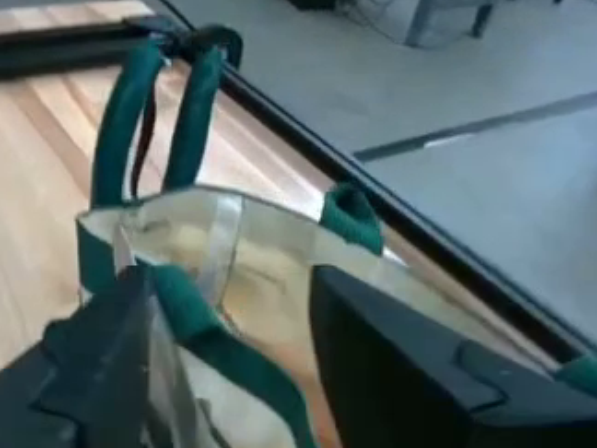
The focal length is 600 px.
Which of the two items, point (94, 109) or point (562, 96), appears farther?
point (562, 96)

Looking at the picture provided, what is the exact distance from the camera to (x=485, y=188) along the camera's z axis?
7.549 ft

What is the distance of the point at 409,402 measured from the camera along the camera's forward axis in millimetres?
76

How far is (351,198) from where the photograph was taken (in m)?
0.258

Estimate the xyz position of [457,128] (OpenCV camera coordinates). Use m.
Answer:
(0.642, -0.402, 2.626)

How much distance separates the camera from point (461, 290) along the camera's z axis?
1.510 ft

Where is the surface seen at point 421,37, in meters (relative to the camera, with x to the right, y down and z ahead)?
(0.638, -0.999, 3.327)

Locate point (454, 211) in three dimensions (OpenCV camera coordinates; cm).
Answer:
(50.6, -4.7, 213.8)

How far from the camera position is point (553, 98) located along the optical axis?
3.074 meters

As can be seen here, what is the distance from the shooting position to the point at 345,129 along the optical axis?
2.407 m

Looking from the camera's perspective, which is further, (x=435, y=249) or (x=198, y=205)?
(x=435, y=249)

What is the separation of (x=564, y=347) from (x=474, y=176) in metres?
2.004

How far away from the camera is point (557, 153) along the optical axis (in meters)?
2.628

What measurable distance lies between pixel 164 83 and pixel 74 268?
11.54 inches

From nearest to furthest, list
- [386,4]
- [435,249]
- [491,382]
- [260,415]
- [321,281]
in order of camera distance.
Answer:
[491,382] → [321,281] → [260,415] → [435,249] → [386,4]

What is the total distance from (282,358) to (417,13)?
10.728 feet

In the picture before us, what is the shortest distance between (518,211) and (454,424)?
2277mm

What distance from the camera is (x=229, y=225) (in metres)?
0.249

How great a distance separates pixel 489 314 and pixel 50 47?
1.592 ft

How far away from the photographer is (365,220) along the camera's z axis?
9.84 inches

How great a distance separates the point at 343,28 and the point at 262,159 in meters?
2.943

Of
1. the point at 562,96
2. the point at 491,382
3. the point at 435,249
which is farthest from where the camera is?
the point at 562,96
